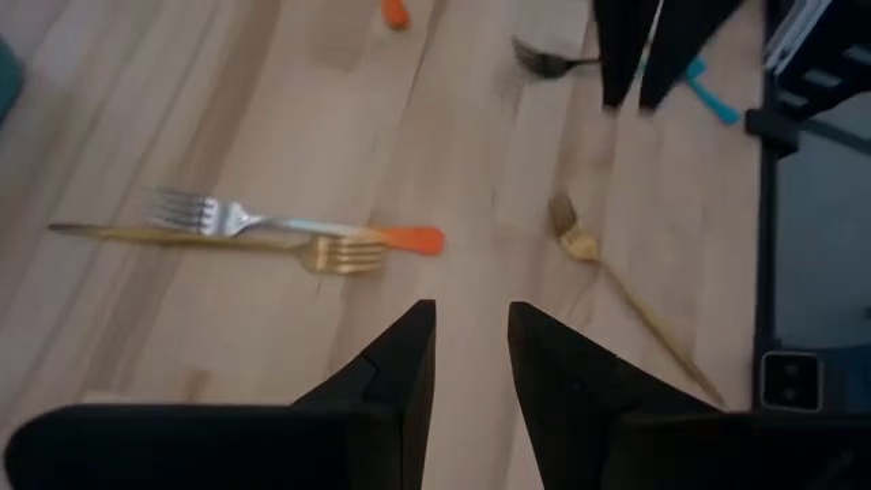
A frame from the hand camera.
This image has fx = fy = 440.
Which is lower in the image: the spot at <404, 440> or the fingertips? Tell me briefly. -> In the image, the spot at <404, 440> appears lower than the fingertips.
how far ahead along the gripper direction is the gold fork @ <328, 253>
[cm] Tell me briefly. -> 19.2cm or so.
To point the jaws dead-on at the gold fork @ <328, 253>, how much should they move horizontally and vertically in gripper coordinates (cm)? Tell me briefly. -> The gripper should go 8.7cm left and 5.3cm down.
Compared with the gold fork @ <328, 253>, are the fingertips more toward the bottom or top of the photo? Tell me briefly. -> The fingertips are nearer the bottom of the photo than the gold fork @ <328, 253>.
